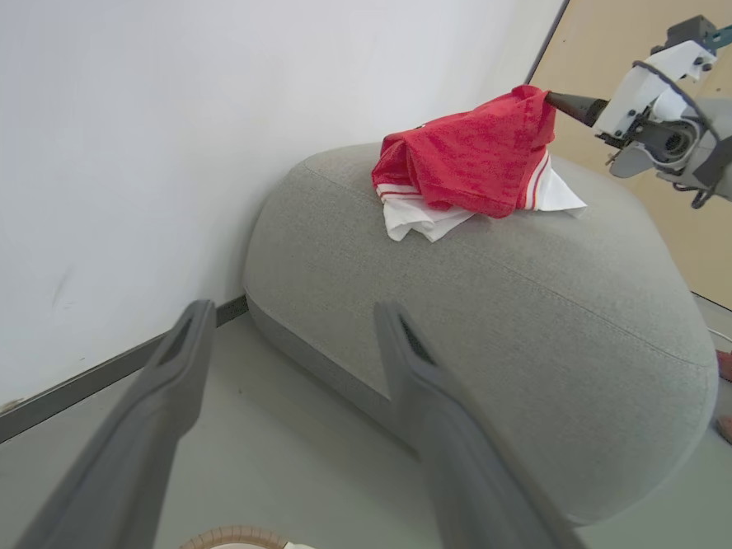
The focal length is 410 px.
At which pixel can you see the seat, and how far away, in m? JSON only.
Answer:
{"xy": [501, 300], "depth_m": 0.452}

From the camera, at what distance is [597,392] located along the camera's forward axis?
1.420 ft

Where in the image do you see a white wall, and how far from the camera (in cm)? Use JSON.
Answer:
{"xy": [21, 134], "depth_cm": 28.1}

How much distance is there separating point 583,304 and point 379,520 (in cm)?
35.3

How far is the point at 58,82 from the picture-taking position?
0.935 ft

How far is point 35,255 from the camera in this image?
1.125 ft

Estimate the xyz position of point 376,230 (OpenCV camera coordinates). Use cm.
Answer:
(1.2, -5.2, 49.1)

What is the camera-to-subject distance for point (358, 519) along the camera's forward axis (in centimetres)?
51.6

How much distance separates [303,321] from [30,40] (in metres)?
0.426

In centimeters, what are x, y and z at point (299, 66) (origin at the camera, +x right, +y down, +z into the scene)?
(-8.7, -27.8, 52.2)

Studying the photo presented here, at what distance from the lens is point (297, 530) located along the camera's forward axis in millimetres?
473

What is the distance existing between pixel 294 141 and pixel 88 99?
12.69 inches

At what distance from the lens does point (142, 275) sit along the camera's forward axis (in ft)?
1.580

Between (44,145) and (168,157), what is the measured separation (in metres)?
0.132

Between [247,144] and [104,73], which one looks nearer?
[104,73]

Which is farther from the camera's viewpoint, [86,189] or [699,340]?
[699,340]

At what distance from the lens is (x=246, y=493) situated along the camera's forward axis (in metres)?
0.483

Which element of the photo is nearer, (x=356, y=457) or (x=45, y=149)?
(x=45, y=149)

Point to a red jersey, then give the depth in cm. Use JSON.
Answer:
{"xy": [467, 154], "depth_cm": 44.6}

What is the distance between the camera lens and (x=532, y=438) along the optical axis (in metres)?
0.466
